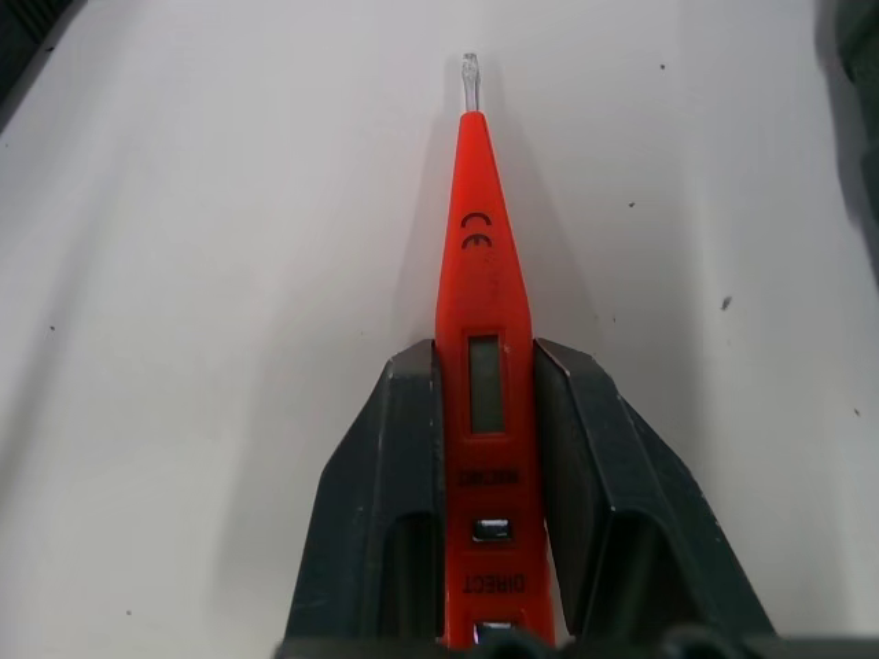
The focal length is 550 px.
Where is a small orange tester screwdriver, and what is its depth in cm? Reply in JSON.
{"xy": [480, 345], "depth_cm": 8.7}
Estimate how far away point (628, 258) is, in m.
0.105
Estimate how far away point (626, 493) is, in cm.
6.1
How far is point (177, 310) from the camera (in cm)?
10.6
